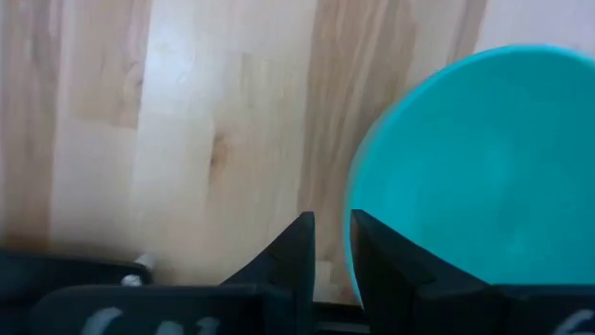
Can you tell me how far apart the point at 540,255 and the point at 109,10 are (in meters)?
0.27

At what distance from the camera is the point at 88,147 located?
0.18m

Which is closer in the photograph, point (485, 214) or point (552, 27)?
point (485, 214)

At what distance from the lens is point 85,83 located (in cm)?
17.5

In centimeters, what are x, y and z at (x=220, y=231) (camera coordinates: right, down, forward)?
(-5.0, 4.1, 20.0)

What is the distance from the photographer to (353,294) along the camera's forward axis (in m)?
0.22

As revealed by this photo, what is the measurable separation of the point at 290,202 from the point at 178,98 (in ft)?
0.30

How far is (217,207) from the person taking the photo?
197 millimetres

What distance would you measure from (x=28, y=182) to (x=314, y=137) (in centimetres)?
16.9

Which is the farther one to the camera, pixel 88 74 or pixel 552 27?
pixel 552 27

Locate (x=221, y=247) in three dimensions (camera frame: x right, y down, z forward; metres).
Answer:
(-0.050, 0.052, 0.202)

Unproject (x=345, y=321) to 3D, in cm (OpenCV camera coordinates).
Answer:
(3.3, 10.5, 21.0)

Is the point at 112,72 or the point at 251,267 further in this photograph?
the point at 112,72

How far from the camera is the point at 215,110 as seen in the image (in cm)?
18.6

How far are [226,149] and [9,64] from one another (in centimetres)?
12.2

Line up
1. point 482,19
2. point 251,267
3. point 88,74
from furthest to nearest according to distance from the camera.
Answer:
point 482,19, point 88,74, point 251,267

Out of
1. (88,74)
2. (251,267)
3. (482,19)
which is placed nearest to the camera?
(251,267)

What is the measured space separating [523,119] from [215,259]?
19.6 centimetres

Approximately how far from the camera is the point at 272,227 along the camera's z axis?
0.670 feet

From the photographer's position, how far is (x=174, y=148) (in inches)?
7.37

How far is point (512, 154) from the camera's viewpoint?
0.17 m

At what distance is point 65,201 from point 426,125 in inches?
8.32

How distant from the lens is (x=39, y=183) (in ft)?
0.59
